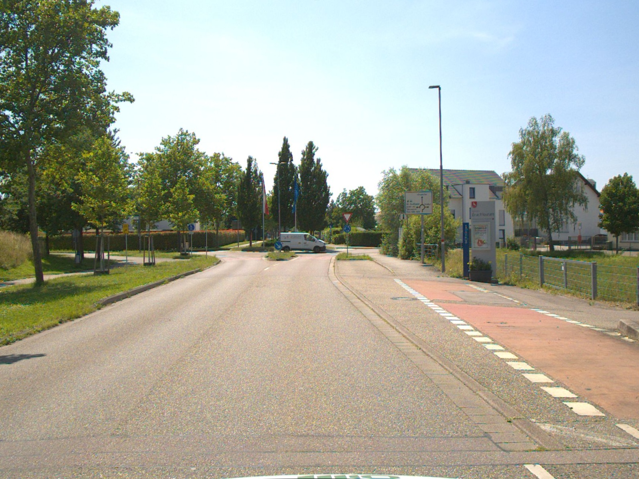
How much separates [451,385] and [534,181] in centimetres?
6246

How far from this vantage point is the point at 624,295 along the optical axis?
56.9 ft

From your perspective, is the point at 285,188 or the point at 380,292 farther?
the point at 285,188

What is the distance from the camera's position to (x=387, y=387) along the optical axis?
671cm

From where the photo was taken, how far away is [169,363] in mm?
7847

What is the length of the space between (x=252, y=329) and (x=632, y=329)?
6261mm

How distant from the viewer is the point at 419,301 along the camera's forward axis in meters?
16.3

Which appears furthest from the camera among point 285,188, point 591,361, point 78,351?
point 285,188

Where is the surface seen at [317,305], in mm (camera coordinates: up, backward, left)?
(-1481, -15236, 49)

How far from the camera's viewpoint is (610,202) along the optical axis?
215 feet

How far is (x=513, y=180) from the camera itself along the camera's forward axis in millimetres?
70078

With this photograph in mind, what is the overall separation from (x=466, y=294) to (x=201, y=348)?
11.6 m

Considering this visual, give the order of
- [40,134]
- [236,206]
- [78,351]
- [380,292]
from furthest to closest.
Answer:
[236,206] → [40,134] → [380,292] → [78,351]

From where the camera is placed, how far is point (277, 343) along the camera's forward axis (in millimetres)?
9502

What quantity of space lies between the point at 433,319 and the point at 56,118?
61.7 feet

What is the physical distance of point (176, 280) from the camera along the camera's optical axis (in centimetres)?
2529

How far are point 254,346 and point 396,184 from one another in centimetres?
4225

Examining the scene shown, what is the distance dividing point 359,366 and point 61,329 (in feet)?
21.9

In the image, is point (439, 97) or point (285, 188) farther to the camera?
point (285, 188)

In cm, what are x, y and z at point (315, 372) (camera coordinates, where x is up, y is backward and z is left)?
(-145, -740, 4)

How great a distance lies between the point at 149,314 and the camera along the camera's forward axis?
546 inches

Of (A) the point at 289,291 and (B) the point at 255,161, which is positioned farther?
(B) the point at 255,161

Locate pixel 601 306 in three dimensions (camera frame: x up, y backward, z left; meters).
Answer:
(-1.63, -16.46, -7.17)
